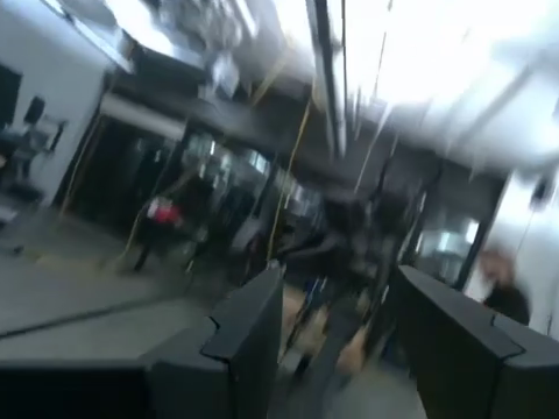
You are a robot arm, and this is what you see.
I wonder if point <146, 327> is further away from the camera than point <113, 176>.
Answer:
No
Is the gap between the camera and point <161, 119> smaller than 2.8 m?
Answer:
No
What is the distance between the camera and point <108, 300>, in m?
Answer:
3.67
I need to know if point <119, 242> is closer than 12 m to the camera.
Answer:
Yes
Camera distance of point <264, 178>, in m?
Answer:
4.85
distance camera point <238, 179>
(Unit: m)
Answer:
4.92
